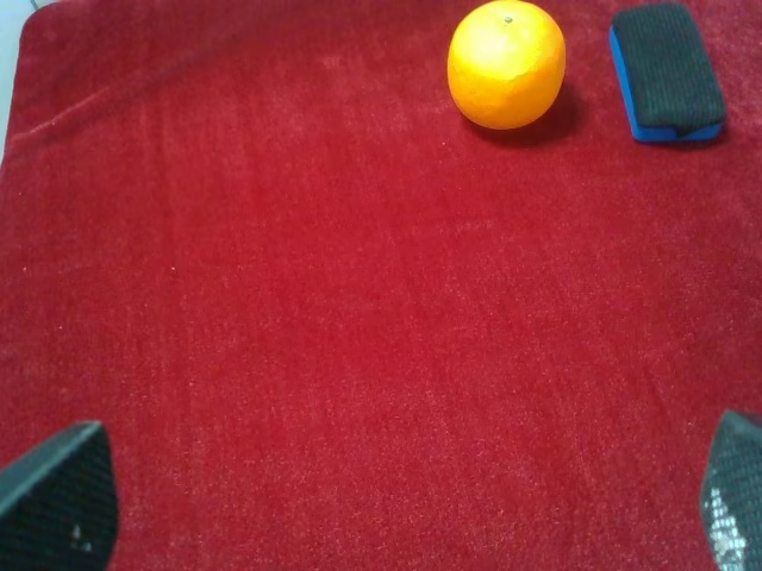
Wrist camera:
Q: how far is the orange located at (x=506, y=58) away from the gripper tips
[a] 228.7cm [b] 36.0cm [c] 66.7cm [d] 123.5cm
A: [b] 36.0cm
